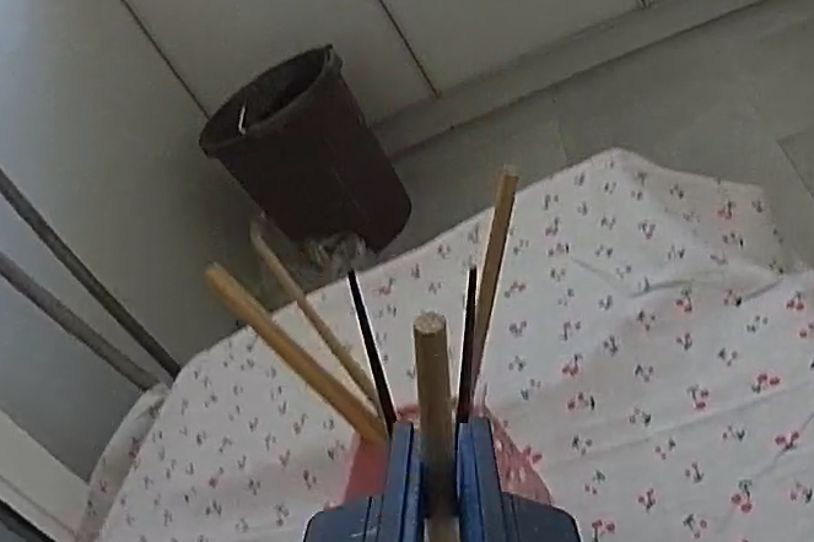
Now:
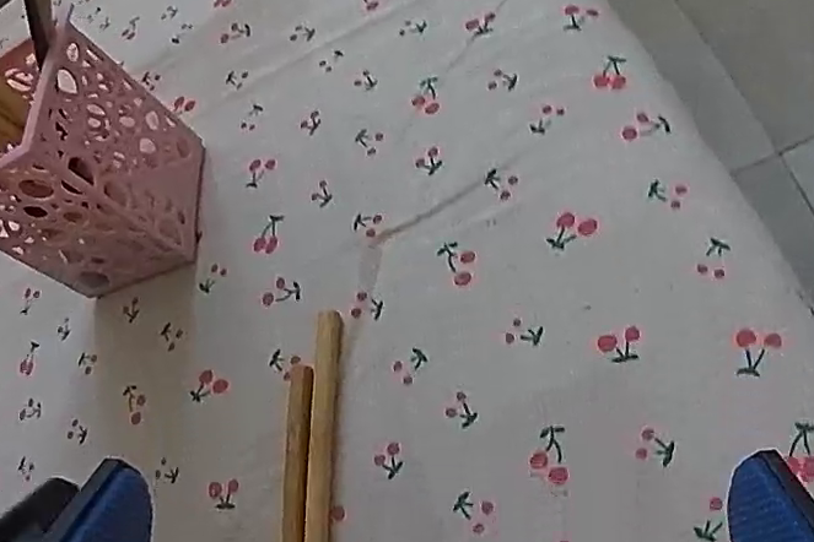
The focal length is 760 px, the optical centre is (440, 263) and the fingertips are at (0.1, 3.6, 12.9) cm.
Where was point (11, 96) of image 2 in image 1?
[401, 427]
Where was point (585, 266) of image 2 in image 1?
out of view
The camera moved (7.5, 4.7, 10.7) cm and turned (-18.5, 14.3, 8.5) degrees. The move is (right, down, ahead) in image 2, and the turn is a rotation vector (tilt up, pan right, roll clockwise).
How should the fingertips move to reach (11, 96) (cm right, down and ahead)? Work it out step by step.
In image 1: (401, 427)
Lens distortion: too large to triangulate
Depth by eye ≈ 28.3 cm
Right of the camera ≈ -18.4 cm
Down from the camera ≈ -7.2 cm
From the fingertips = (right, down, depth) - fingertips = (-18.4, -7.2, 28.3) - (0.1, 3.6, 12.9) = (-18.5, -10.8, 15.4) cm
Is that point where the fingertips would close? no
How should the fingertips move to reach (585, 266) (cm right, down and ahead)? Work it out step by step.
In image 1: out of view, so can't triangulate
Depth by eye ≈ 24.8 cm
Right of the camera = (x - centre x) × depth / focal length = (585 - 440) × 24.8 / 760 = 4.7 cm
Down from the camera = (y - centre y) × depth / focal length = (266 - 263) × 24.8 / 760 = 0.1 cm
From the fingertips = (right, down, depth) - fingertips = (4.7, 0.1, 24.8) - (0.1, 3.6, 12.9) = (4.6, -3.5, 11.9) cm
Is that point where the fingertips would close? no
